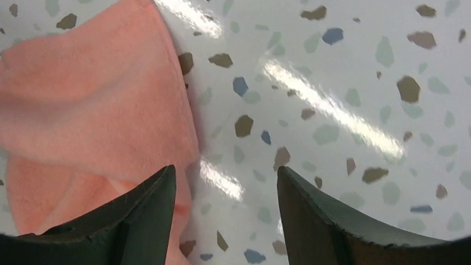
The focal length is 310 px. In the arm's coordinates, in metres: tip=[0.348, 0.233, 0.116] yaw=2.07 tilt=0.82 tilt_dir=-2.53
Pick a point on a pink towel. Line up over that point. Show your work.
Pink towel: pixel (85, 105)
Going straight down, the gripper lands at: (243, 150)
Gap right in the picture ≈ -0.123 m
Gap up in the picture ≈ 0.037 m
Picture right, in the arm's axes = (cos(yaw), sin(yaw)) = (cos(2.07), sin(2.07)) = (-0.479, 0.878)
Picture up, in the arm's axes = (-sin(yaw), cos(yaw)) = (-0.878, -0.479)
Move = gap right × picture right + gap up × picture up = -0.123 × (-0.479, 0.878) + 0.037 × (-0.878, -0.479) = (0.026, -0.126) m
Goal = tip + move = (0.348, 0.233) + (0.026, -0.126) = (0.374, 0.107) m
Length of the move = √(0.026² + (-0.126)²) = 0.129 m
Lined up before the move (within 0.02 m)? 0.129 ≥ 0.02, so no
